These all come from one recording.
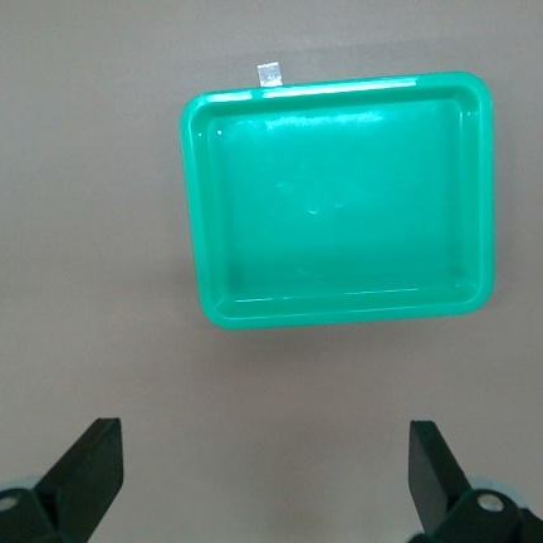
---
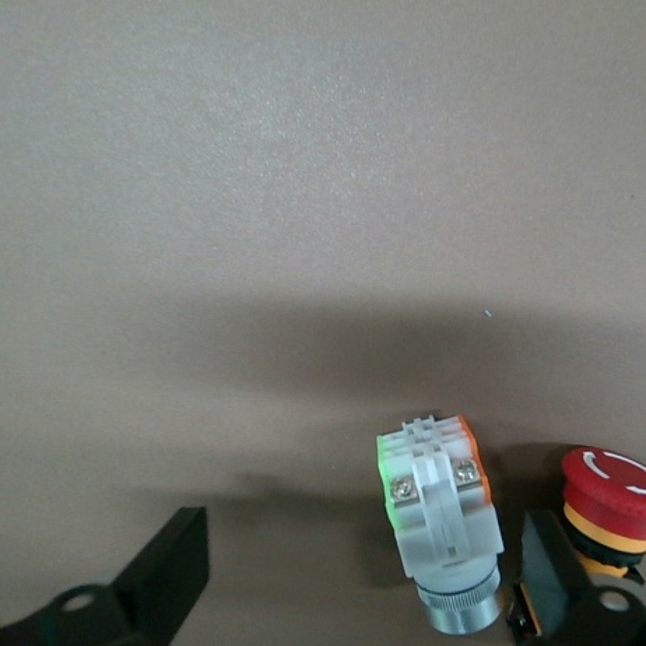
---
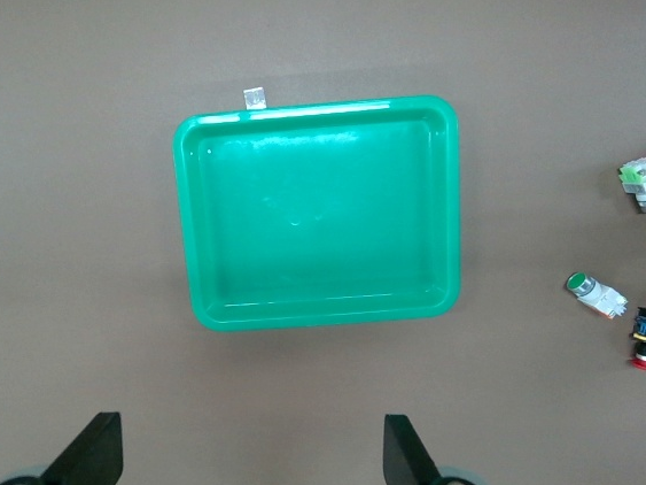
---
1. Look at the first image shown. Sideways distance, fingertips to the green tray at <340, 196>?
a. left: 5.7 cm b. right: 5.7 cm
b.
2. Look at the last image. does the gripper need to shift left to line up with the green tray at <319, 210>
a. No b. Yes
a.
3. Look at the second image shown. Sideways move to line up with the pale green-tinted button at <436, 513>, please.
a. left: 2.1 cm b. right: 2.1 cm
b.
